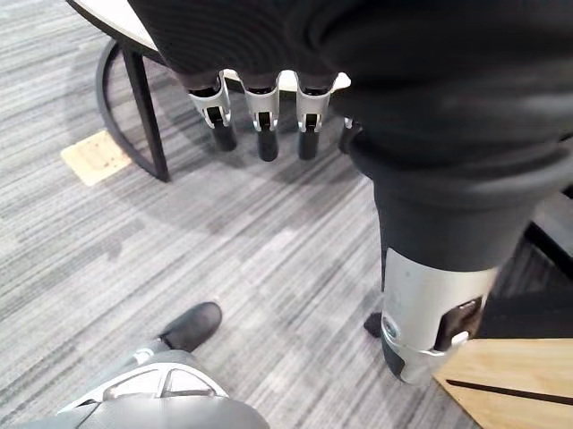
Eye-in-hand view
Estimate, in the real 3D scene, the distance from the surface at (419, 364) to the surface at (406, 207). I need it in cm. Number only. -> 6.2
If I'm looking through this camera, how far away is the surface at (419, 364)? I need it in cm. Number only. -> 9.3
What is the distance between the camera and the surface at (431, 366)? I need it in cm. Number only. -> 9.4
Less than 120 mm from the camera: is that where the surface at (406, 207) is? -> Yes
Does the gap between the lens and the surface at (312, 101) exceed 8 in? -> No
